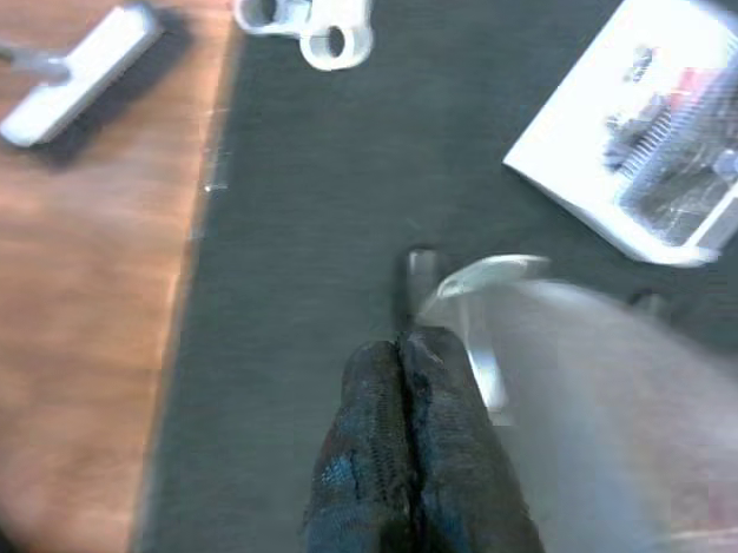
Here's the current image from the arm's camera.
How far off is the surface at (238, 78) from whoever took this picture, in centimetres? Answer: 60.0 centimetres.
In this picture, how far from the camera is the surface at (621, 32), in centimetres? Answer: 53.9 centimetres.
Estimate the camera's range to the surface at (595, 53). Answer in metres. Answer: 0.545 metres.
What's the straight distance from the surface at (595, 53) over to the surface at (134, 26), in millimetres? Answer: 552 millimetres.
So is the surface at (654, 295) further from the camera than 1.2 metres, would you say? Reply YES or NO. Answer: NO.
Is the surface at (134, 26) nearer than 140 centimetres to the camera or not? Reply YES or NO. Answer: YES.
